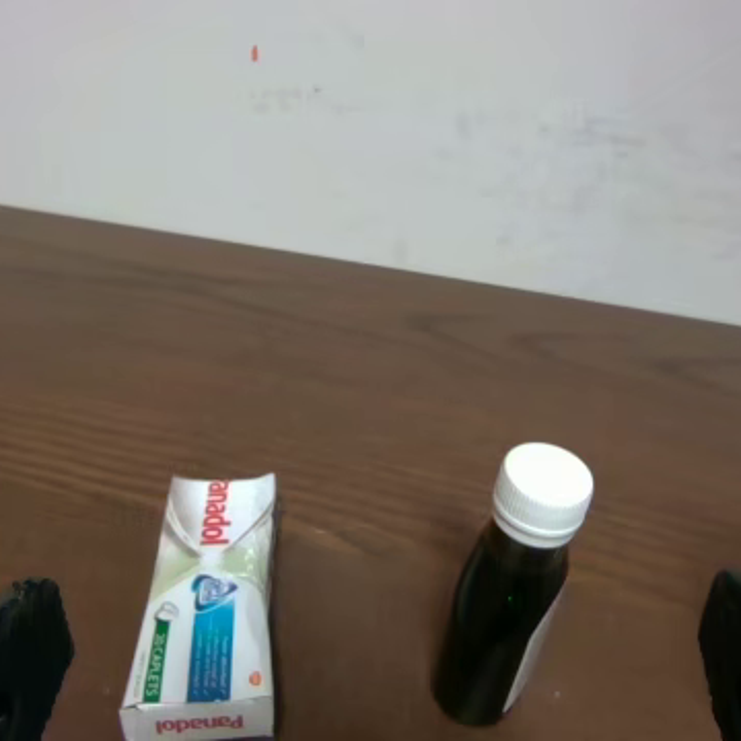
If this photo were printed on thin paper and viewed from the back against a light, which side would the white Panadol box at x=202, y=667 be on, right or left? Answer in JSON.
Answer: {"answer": "right"}
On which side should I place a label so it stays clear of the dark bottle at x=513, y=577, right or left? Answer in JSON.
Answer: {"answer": "left"}
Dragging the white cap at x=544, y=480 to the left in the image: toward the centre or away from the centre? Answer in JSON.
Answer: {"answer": "toward the centre"}
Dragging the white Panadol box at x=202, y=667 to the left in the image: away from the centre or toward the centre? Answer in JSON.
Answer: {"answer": "away from the centre"}
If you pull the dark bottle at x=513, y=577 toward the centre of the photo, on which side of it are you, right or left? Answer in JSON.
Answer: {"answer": "left"}
